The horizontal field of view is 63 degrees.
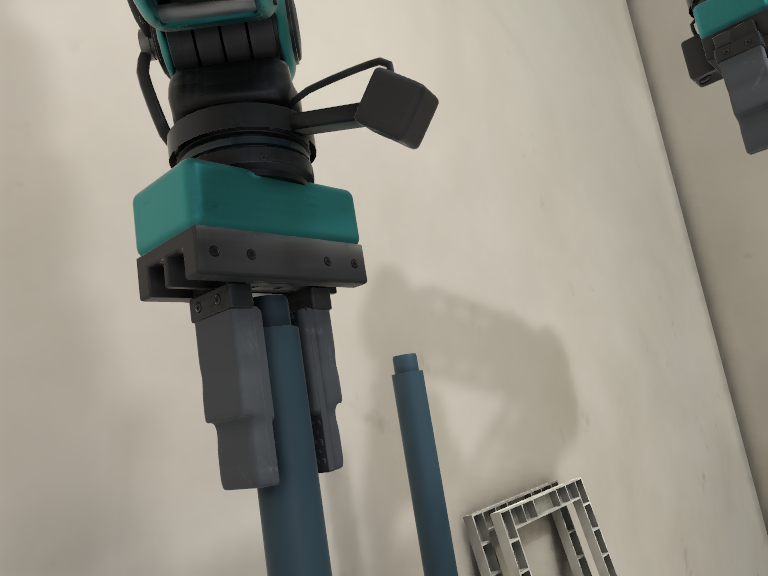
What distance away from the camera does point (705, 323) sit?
4.815 feet

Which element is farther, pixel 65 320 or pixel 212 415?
pixel 65 320

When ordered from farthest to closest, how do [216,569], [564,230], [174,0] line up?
[564,230], [216,569], [174,0]

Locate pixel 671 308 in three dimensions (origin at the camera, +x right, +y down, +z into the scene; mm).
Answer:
(601, 43, 1316)

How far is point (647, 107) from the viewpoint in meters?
1.564

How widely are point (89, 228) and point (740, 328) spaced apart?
1459 mm

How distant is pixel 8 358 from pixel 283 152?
235mm

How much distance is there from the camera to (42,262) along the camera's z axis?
413 mm

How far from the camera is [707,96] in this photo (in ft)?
5.009

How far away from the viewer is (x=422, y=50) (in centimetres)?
83.5

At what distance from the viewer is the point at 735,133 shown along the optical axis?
1.483m

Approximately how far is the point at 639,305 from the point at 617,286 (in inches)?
3.59

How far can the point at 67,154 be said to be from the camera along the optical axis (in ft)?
1.454

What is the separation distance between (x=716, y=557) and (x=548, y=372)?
1.993 feet

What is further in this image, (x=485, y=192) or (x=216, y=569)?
(x=485, y=192)

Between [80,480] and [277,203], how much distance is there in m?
0.244

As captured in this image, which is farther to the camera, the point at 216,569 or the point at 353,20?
the point at 353,20

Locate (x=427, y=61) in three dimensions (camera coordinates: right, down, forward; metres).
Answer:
(0.058, -0.301, 0.838)

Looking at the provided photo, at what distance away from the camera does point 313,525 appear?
263mm

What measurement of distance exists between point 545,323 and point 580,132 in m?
0.470

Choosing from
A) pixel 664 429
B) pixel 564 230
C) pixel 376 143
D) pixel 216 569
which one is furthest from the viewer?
pixel 664 429

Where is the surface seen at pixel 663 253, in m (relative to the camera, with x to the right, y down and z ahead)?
(0.608, -0.075, 1.369)

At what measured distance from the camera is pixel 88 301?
16.86 inches
